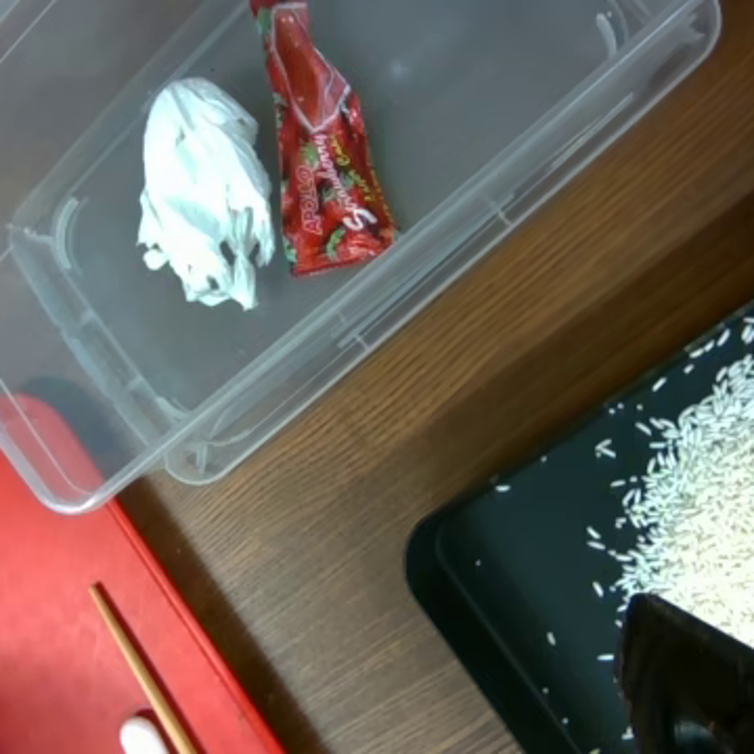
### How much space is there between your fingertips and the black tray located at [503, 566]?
About 237 mm

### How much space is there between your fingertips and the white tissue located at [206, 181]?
About 257 mm

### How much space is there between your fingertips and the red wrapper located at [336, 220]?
About 236 mm

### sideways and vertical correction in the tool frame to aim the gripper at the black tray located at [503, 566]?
Right: 95 mm, down: 134 mm

